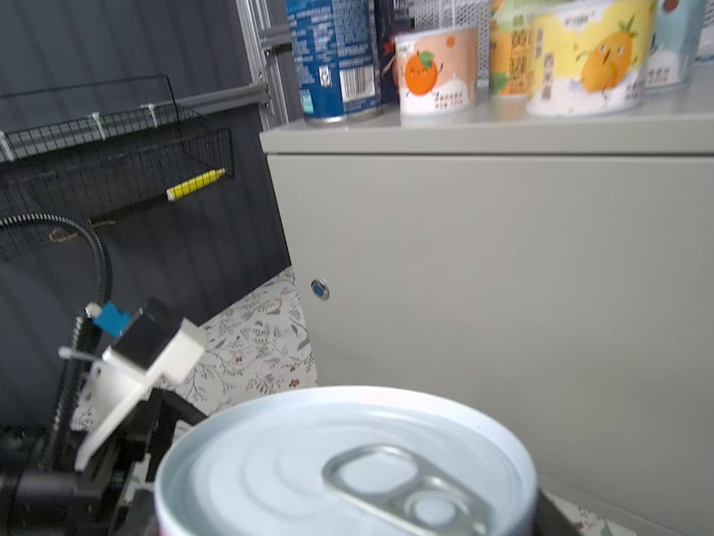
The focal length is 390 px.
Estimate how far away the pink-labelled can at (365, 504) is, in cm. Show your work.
True size ≈ 6.4 cm
Opposite edges: (156, 504), (535, 504)
Apparent size = 535 - 156 = 379 px
Distance from the camera = focal length × true size / apparent size = 390 × 6.4 / 379 = 6.6 cm
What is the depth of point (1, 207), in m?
0.544
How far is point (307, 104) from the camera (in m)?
0.387
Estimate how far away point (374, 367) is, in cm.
48.0
